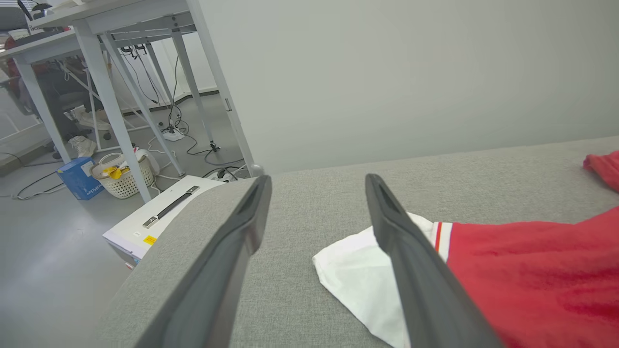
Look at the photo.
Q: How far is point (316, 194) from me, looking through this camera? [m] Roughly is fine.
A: ~0.34 m
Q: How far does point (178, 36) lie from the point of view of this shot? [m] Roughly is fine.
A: ~1.14 m
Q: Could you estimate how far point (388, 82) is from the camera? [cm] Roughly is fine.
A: ~51 cm
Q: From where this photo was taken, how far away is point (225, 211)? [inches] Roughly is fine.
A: ~14 in
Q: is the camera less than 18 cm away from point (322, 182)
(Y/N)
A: N
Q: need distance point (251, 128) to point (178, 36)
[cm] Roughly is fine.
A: ~89 cm
